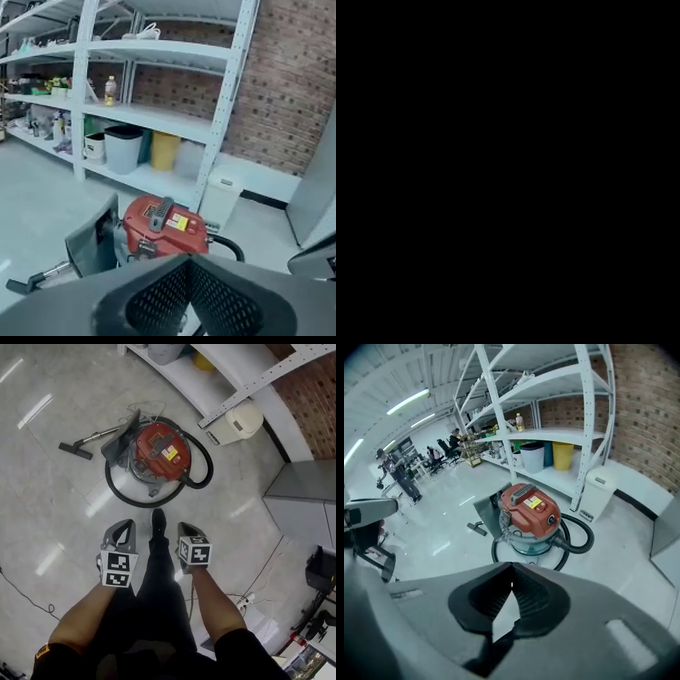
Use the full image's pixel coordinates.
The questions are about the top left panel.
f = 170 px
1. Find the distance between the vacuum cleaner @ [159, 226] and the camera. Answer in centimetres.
Around 43.4 centimetres.
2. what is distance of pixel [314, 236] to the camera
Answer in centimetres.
That's 80.4 centimetres.
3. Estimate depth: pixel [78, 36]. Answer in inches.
Roughly 35.2 inches.
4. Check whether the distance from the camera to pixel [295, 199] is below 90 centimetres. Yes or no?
No.
